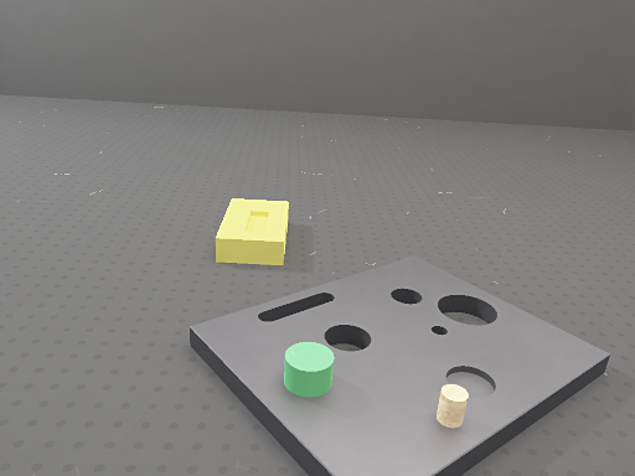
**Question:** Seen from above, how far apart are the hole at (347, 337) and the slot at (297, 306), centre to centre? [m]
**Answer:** 0.038

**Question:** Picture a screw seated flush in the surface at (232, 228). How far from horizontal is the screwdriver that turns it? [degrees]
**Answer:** 90

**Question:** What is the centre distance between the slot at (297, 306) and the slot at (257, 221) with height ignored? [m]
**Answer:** 0.111

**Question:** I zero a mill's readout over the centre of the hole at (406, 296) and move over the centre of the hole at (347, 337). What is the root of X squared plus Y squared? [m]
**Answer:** 0.059

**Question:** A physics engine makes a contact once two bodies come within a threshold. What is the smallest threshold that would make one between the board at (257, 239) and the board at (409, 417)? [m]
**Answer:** 0.051

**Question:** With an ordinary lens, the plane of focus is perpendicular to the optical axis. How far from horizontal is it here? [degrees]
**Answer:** 67

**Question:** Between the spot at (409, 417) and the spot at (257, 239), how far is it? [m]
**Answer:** 0.174

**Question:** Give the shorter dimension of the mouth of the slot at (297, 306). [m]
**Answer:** 0.011

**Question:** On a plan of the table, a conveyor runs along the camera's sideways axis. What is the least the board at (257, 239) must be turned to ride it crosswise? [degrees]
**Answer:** 2

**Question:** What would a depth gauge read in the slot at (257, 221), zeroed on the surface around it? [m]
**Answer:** 0.004

